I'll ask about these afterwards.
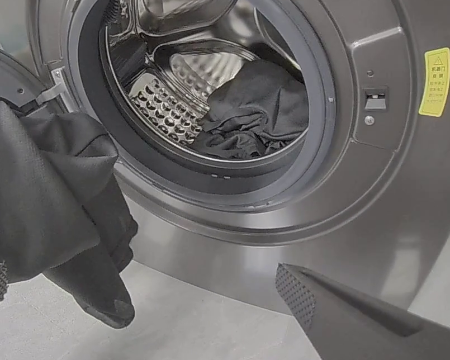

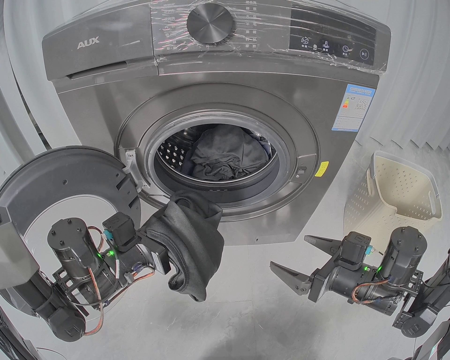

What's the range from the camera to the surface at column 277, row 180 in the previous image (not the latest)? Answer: 0.348 metres
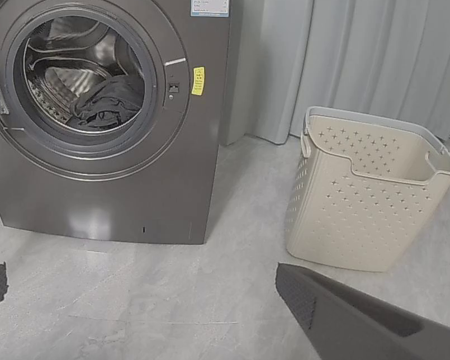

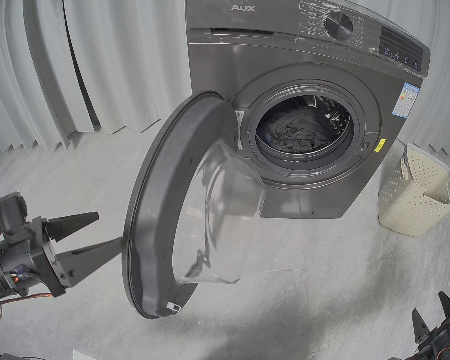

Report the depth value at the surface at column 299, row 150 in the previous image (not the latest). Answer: 1.322 metres
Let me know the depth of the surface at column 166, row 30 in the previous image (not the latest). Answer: 0.461 metres
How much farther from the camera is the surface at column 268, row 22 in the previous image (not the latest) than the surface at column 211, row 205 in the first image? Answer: 0.622 metres
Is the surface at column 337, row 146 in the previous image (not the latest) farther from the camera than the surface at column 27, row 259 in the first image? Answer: yep
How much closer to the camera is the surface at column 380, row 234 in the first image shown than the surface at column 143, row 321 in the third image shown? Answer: 0.301 metres
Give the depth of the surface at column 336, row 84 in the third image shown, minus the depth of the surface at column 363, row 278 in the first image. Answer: 0.825 metres
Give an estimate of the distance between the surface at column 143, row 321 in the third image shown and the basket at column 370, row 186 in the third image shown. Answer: 0.584 metres
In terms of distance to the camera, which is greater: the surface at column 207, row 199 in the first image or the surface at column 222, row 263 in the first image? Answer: the surface at column 222, row 263 in the first image
